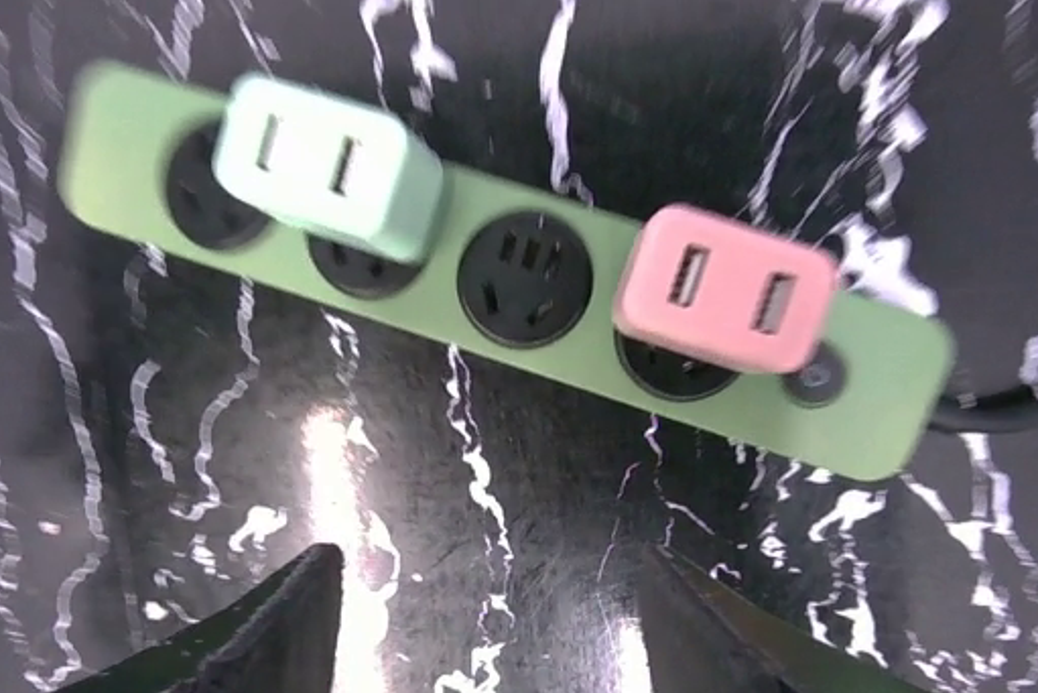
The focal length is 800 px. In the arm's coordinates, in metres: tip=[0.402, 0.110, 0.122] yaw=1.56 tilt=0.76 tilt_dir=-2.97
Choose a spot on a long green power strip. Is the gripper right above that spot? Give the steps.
Long green power strip: pixel (128, 118)
Where the gripper would land: (547, 482)
Error right in the image: about -0.114 m
Error up in the image: about 0.107 m
Image right, in the arm's axes = (cos(yaw), sin(yaw)) = (cos(1.56), sin(1.56)) = (0.011, 1.000)
Image up, in the arm's axes = (-sin(yaw), cos(yaw)) = (-1.000, 0.011)
Move = error right * image right + error up * image up = -0.114 * (0.011, 1.000) + 0.107 * (-1.000, 0.011) = (-0.108, -0.113) m
Goal = tip + move = (0.402, 0.110) + (-0.108, -0.113) = (0.294, -0.003) m
Length of the move = sqrt((-0.108)^2 + (-0.113)^2) = 0.156 m
Lined up (within 0.02 m)? 0.156 >= 0.02, so no
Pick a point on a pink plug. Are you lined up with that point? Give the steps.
Pink plug: pixel (720, 291)
Where the gripper would land: (547, 482)
Error right in the image: about 0.043 m
Error up in the image: about 0.051 m
Image right, in the arm's axes = (cos(yaw), sin(yaw)) = (cos(1.56), sin(1.56)) = (0.011, 1.000)
Image up, in the arm's axes = (-sin(yaw), cos(yaw)) = (-1.000, 0.011)
Move = error right * image right + error up * image up = 0.043 * (0.011, 1.000) + 0.051 * (-1.000, 0.011) = (-0.051, 0.044) m
Goal = tip + move = (0.402, 0.110) + (-0.051, 0.044) = (0.351, 0.154) m
Length of the move = sqrt((-0.051)^2 + 0.044^2) = 0.067 m
Lined up (within 0.02 m)? 0.067 >= 0.02, so no
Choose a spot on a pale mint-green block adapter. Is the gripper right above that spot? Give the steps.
Pale mint-green block adapter: pixel (328, 163)
Where the gripper would land: (547, 482)
Error right in the image: about -0.038 m
Error up in the image: about 0.081 m
Image right, in the arm's axes = (cos(yaw), sin(yaw)) = (cos(1.56), sin(1.56)) = (0.011, 1.000)
Image up, in the arm's axes = (-sin(yaw), cos(yaw)) = (-1.000, 0.011)
Move = error right * image right + error up * image up = -0.038 * (0.011, 1.000) + 0.081 * (-1.000, 0.011) = (-0.081, -0.037) m
Goal = tip + move = (0.402, 0.110) + (-0.081, -0.037) = (0.321, 0.073) m
Length of the move = sqrt((-0.081)^2 + (-0.037)^2) = 0.089 m
Lined up (within 0.02 m)? 0.089 >= 0.02, so no
